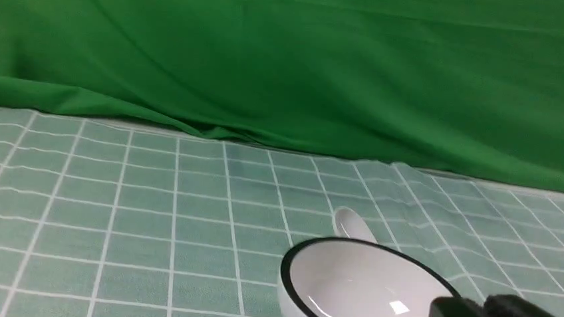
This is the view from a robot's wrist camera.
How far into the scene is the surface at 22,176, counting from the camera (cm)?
48.0 cm
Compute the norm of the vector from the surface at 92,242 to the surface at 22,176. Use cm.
10.6 cm
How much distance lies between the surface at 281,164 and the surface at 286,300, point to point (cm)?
29.9 cm
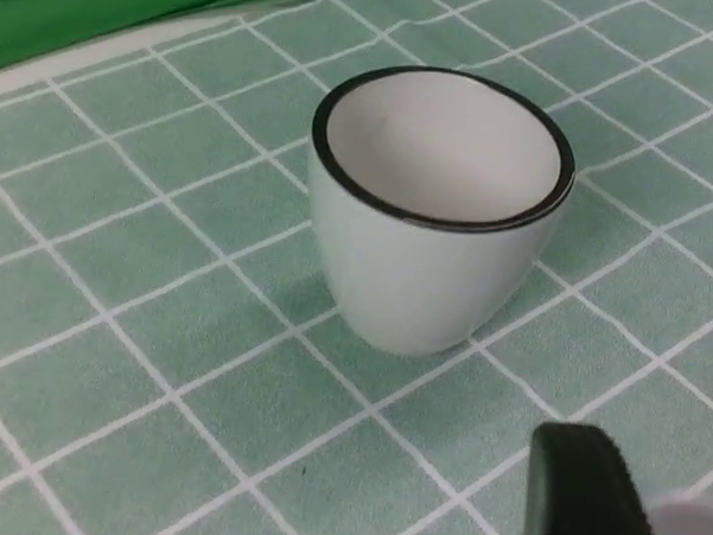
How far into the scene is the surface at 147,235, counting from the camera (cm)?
37.5 cm
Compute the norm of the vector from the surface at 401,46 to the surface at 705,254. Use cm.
16.5 cm
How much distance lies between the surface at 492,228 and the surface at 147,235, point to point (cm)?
13.8 cm
